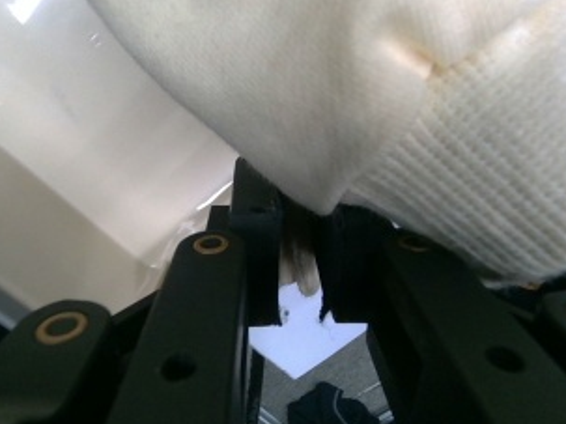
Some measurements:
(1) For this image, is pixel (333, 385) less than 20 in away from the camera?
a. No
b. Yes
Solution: a
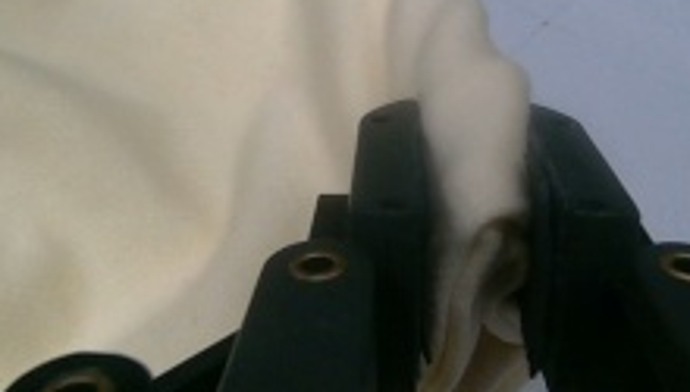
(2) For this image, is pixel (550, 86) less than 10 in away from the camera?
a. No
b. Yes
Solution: b
